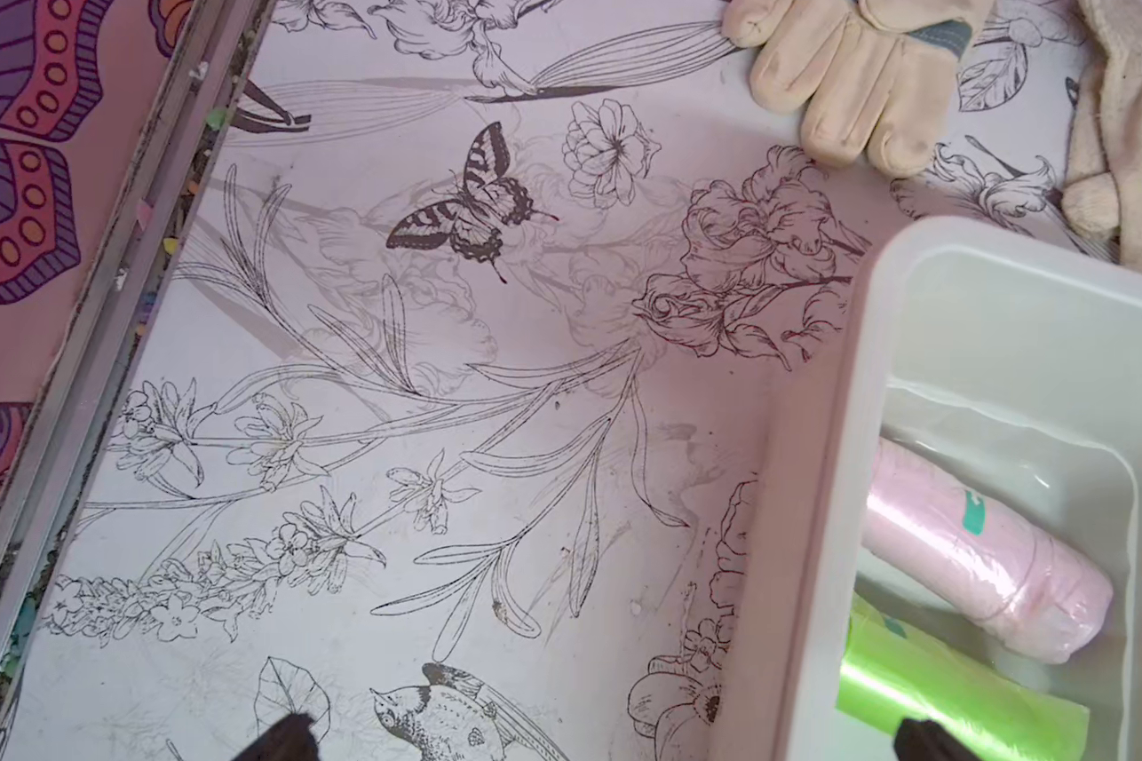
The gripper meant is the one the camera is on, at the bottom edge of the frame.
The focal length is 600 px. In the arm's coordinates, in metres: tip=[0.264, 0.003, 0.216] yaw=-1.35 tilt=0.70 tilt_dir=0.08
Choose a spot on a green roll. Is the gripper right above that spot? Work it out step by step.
Green roll: at (909, 677)
Where the gripper would land: (564, 624)
Gap right in the image ~ 0.147 m
Gap up in the image ~ -0.019 m
Image right, in the arm's axes = (cos(yaw), sin(yaw)) = (cos(-1.35), sin(-1.35)) = (0.219, -0.976)
Image up, in the arm's axes = (-sin(yaw), cos(yaw)) = (0.976, 0.219)
Move = gap right * image right + gap up * image up = 0.147 * (0.219, -0.976) + (-0.019) * (0.976, 0.219) = (0.014, -0.148) m
New position = tip + move = (0.264, 0.003) + (0.014, -0.148) = (0.278, -0.145) m
Distance to move = sqrt(0.014**2 + (-0.148)**2) = 0.149 m
Lined up (within 0.02 m)? 0.149 >= 0.02, so no
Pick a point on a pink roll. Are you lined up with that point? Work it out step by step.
Pink roll: at (1022, 584)
Where the gripper would land: (564, 624)
Gap right in the image ~ 0.207 m
Gap up in the image ~ 0.018 m
Image right, in the arm's axes = (cos(yaw), sin(yaw)) = (cos(-1.35), sin(-1.35)) = (0.219, -0.976)
Image up, in the arm's axes = (-sin(yaw), cos(yaw)) = (0.976, 0.219)
Move = gap right * image right + gap up * image up = 0.207 * (0.219, -0.976) + 0.018 * (0.976, 0.219) = (0.063, -0.198) m
New position = tip + move = (0.264, 0.003) + (0.063, -0.198) = (0.327, -0.195) m
Distance to move = sqrt(0.063**2 + (-0.198)**2) = 0.208 m
Lined up (within 0.02 m)? 0.208 >= 0.02, so no
